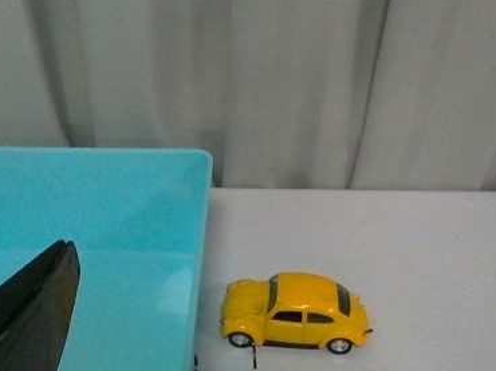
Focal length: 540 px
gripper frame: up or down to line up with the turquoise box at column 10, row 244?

down

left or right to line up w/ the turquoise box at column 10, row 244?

left

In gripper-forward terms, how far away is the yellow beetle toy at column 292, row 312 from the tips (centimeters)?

approximately 17.7 cm

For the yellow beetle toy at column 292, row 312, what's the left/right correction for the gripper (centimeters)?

right by 3.0 cm

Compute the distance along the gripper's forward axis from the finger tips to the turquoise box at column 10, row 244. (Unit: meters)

approximately 0.269 m

